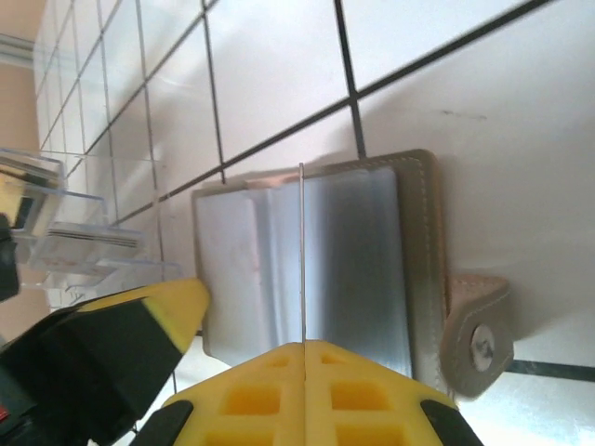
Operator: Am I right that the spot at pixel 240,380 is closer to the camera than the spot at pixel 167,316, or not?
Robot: Yes.
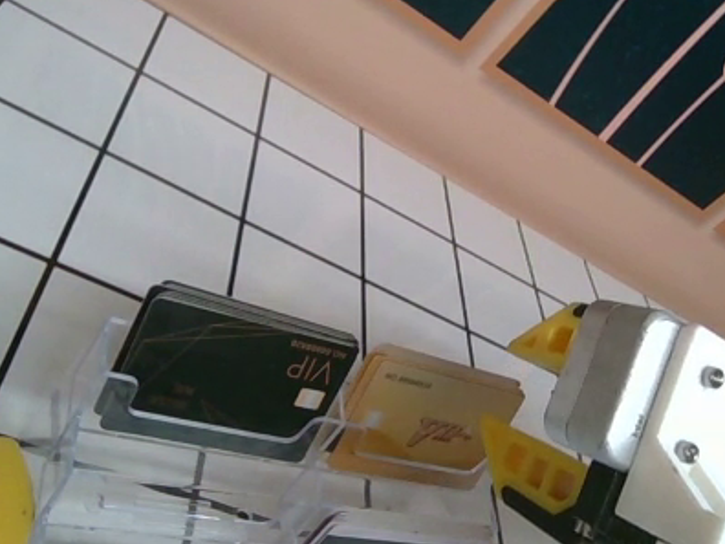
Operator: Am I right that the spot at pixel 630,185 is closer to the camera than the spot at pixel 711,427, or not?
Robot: No.
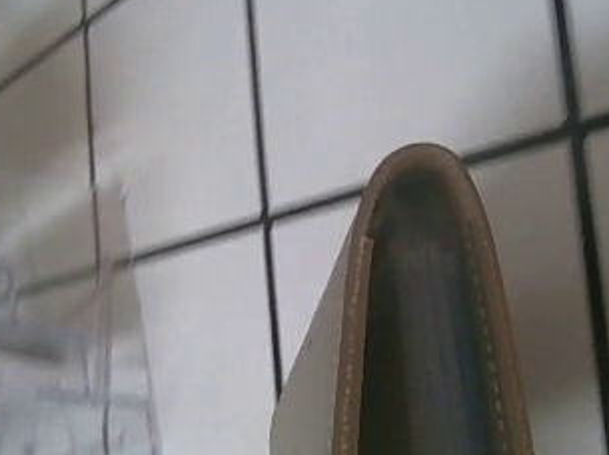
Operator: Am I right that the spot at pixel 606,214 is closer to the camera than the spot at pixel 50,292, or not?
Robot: Yes.
